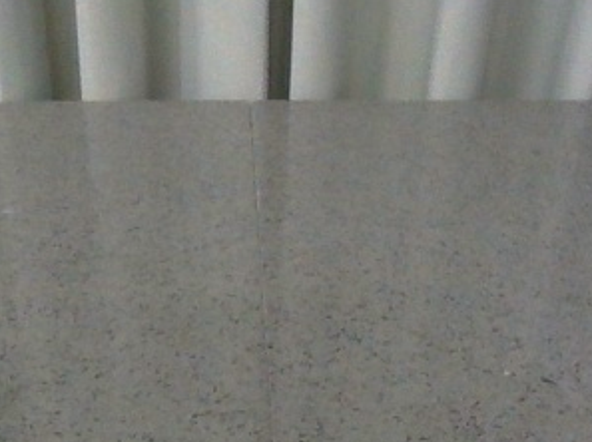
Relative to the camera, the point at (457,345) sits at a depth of 39 cm.
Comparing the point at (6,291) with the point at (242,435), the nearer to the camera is the point at (242,435).
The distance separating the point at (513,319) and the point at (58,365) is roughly 22 cm.
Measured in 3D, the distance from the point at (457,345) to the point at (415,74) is 36 cm.
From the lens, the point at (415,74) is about 70 cm away.
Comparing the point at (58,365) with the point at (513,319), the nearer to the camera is the point at (58,365).
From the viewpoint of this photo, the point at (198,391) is 34 cm away.
